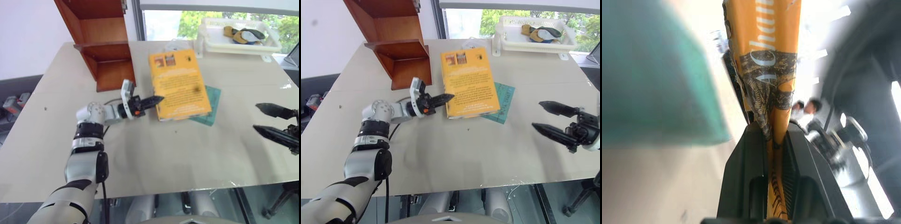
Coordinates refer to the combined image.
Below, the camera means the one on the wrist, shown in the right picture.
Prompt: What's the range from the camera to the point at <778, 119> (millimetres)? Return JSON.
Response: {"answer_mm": 70}

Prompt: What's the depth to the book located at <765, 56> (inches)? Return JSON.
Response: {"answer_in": 2.6}

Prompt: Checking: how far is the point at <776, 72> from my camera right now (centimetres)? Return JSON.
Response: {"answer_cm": 6.6}

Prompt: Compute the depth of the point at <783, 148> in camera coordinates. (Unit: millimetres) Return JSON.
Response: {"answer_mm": 74}

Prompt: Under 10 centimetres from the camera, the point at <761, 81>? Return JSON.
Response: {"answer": true}

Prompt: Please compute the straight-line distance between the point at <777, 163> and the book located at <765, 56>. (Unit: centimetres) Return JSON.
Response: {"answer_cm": 4.4}

